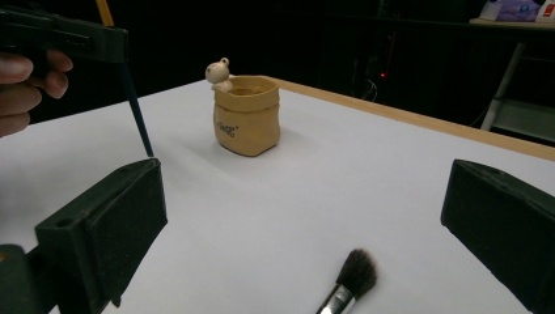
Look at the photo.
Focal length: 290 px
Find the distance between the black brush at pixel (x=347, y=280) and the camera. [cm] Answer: ~18.1 centimetres
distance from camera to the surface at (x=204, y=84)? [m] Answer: ~0.582 metres
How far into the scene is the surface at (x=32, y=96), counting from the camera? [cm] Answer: ~23.8 centimetres
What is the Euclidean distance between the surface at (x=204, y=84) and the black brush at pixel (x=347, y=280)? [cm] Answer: ~50.0 centimetres
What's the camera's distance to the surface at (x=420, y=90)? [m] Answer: ~1.614 metres
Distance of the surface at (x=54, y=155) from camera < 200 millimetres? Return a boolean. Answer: False
